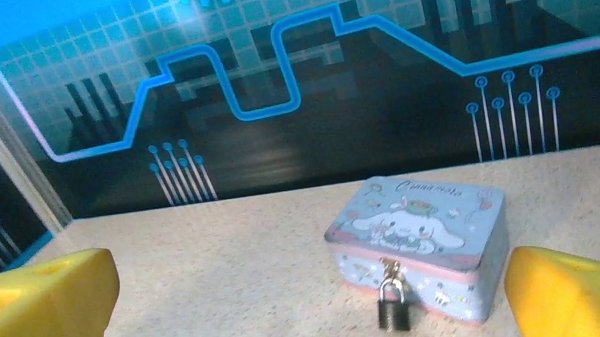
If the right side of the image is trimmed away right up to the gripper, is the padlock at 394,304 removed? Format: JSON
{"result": "yes"}
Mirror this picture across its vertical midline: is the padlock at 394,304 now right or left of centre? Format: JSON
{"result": "left"}
